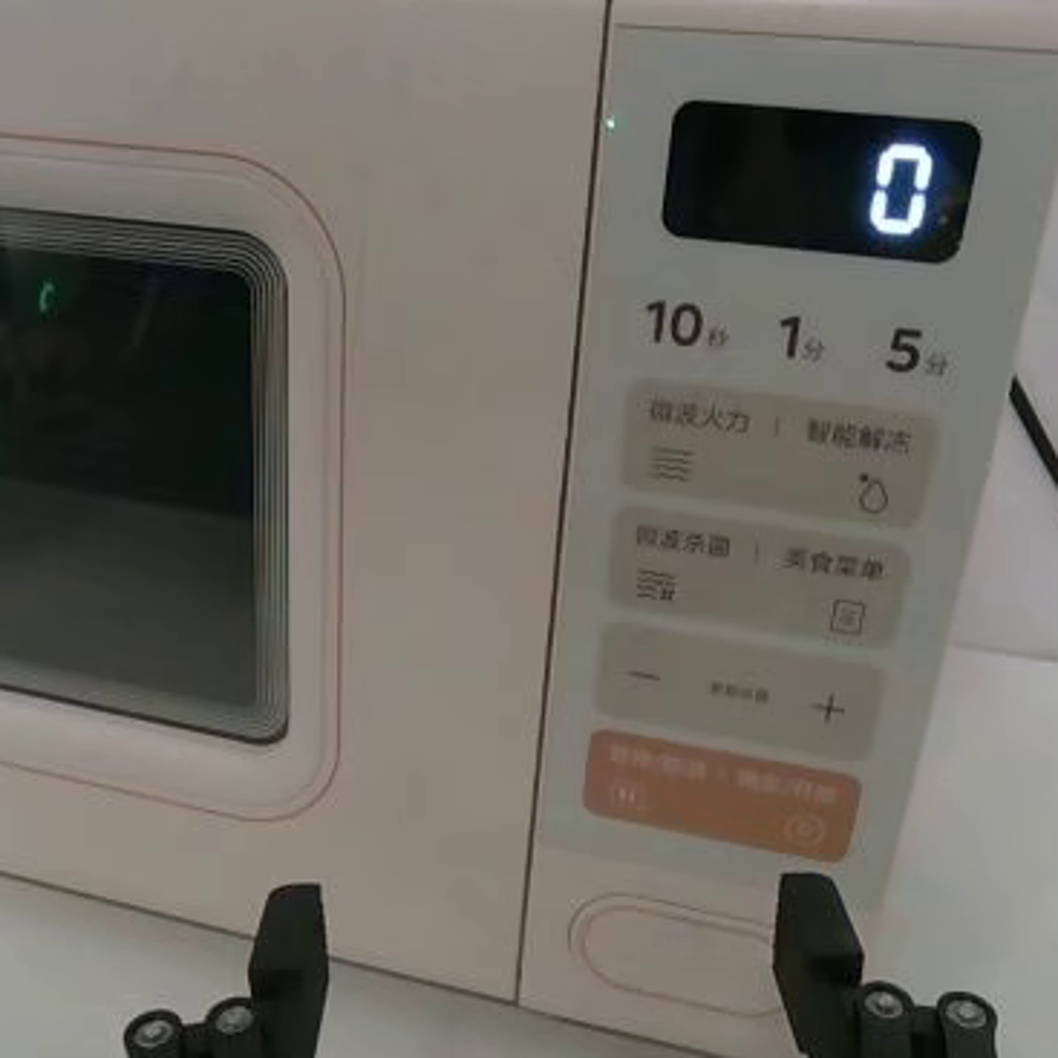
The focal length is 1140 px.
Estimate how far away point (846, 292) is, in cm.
20.8
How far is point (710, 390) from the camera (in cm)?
22.0
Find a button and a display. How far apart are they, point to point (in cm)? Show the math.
Button: at (687, 681), depth ≈ 24.3 cm
Display: at (765, 177), depth ≈ 20.4 cm
Offset across the image ≈ 9.6 cm
Depth offset = 24.3 - 20.4 = 3.9 cm
Straight-line distance = sqrt(offset across the image^2 + depth offset^2) = sqrt(9.6^2 + 3.9^2) = 10.4 cm
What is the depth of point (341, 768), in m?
0.28
